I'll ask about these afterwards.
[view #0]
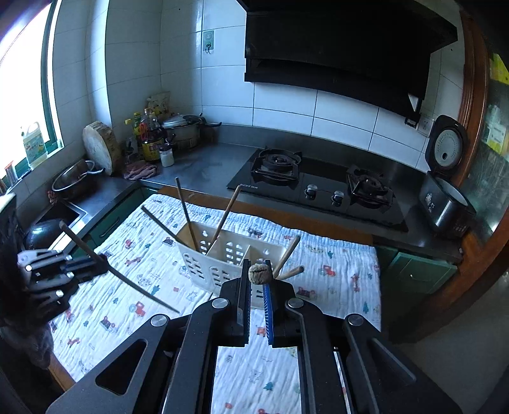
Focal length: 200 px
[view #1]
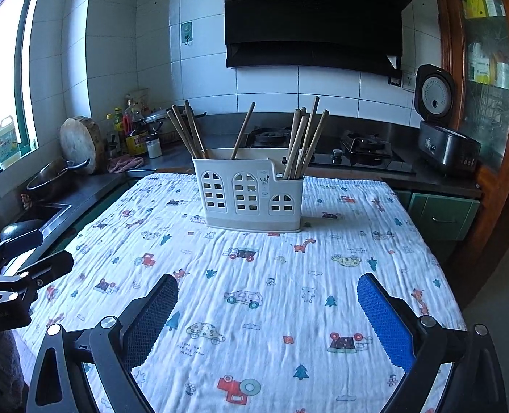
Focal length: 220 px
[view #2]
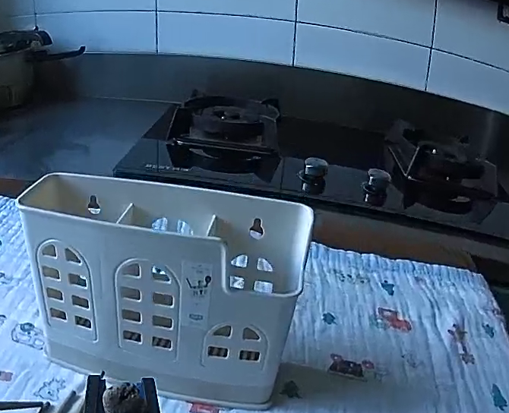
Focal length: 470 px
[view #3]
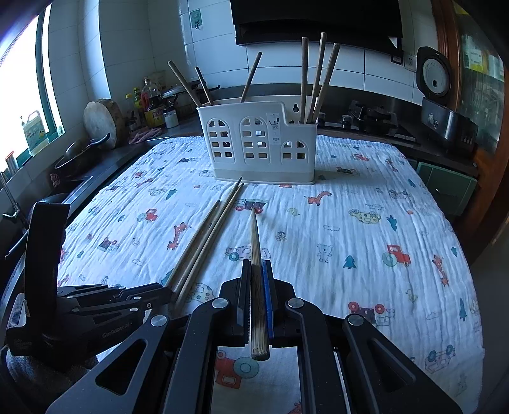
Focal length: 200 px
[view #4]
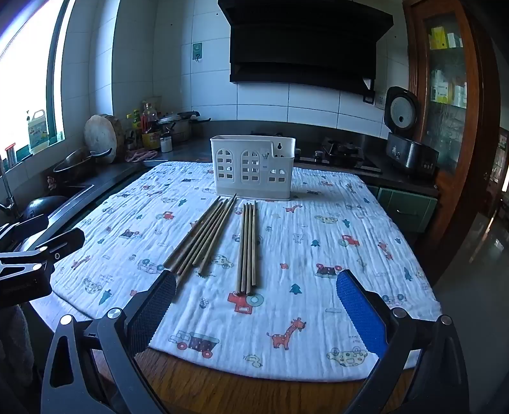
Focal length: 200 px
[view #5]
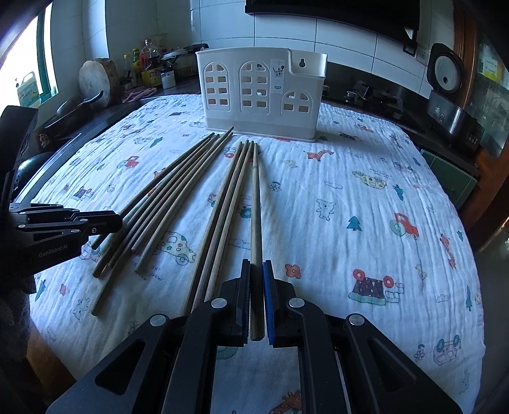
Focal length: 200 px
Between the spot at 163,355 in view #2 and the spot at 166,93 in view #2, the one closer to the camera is the spot at 163,355 in view #2.
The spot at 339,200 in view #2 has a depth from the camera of 72.7 cm.
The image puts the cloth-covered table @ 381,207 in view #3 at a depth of 26.3 cm.
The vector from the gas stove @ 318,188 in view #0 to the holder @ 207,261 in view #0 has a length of 60.8 cm.
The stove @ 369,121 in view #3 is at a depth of 66.2 cm.
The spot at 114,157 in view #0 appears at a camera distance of 72.2 cm.
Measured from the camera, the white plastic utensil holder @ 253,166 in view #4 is 44.4 cm away.
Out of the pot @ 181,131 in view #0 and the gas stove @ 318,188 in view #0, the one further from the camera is the pot.
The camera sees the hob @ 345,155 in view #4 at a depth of 93.0 cm.
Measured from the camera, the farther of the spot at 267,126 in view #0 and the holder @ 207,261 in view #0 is the spot at 267,126 in view #0.
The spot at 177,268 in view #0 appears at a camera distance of 44.3 cm.
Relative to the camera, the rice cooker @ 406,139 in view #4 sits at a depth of 75.2 cm.
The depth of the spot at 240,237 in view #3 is 25.0 cm.
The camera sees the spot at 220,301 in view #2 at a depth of 28.8 cm.
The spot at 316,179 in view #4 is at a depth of 61.1 cm.
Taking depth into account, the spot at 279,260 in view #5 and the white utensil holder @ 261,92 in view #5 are 22.9 cm apart.
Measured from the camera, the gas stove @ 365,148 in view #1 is 85.1 cm away.
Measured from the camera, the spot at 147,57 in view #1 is 103.8 cm away.
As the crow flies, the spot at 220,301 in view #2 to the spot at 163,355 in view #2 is 6.6 cm.
